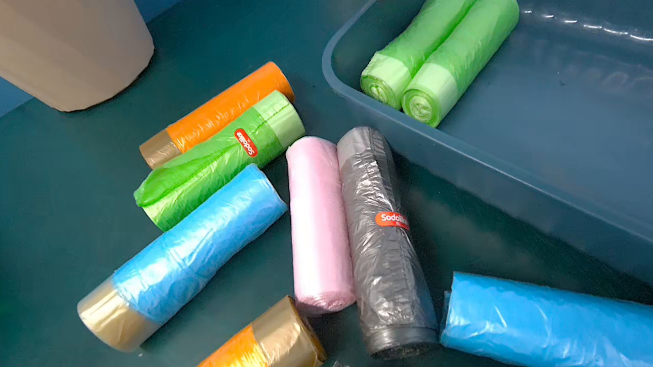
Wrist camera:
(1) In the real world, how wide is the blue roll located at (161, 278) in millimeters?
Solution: 47 millimetres.
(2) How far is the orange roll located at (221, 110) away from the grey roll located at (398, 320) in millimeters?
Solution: 251 millimetres.
